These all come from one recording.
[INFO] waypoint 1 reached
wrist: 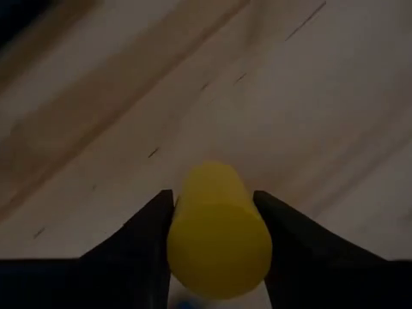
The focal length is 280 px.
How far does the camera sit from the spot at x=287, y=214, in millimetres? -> About 85 millimetres.
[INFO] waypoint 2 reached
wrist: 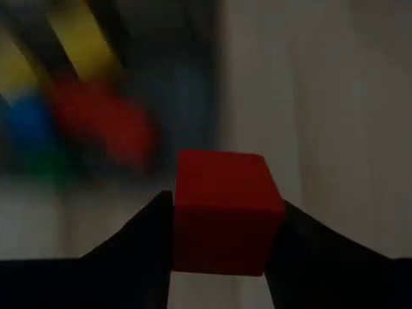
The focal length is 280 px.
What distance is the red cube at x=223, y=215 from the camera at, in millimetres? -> About 78 millimetres.
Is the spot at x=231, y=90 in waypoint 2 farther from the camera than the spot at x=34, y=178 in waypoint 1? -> Yes.
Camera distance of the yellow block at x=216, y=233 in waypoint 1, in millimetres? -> About 74 millimetres.
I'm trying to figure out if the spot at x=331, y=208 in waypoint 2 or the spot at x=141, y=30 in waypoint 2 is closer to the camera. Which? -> The spot at x=331, y=208 in waypoint 2.
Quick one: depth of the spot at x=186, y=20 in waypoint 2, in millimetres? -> About 223 millimetres.
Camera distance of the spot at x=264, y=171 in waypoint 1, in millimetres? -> About 153 millimetres.
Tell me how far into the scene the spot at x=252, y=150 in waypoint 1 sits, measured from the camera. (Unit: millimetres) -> About 152 millimetres.
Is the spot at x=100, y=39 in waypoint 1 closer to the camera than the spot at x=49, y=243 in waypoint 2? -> Yes.
